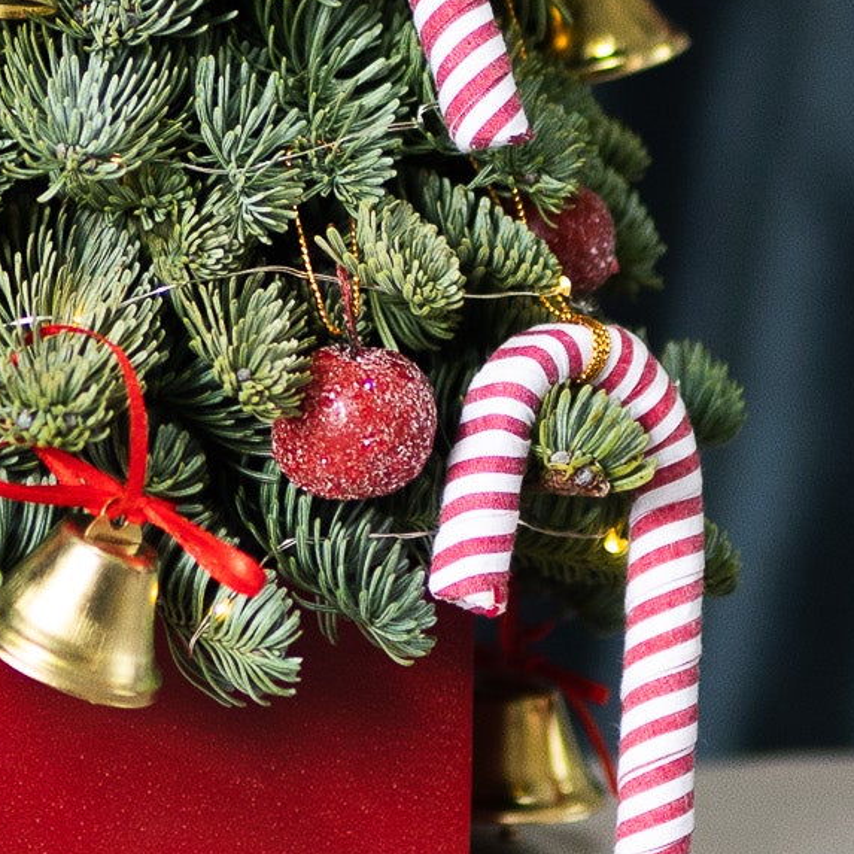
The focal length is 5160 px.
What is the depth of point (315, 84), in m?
1.117
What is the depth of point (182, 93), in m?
1.115
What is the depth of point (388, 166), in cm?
110.9
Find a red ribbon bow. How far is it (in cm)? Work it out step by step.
Position in the image: (112, 489)
Edge pixels: (12, 359), (258, 590)
Size in the image = √((258 − 12)² + (590 − 359)²) = 337 px
Real size ≈ 7.2 cm
Distance from the camera = focal length × real size / size in the image = 5160 × 7.2 / 337 = 110.2 cm
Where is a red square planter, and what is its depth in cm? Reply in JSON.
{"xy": [109, 851], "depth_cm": 113.2}
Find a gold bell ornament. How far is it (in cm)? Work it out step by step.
Position in the image: (97, 564)
Edge pixels: (94, 698), (105, 333)
Size in the image = √((105 − 94)² + (698 − 333)²) = 365 px
Real size ≈ 7.7 cm
Distance from the camera = focal length × real size / size in the image = 5160 × 7.7 / 365 = 108.9 cm
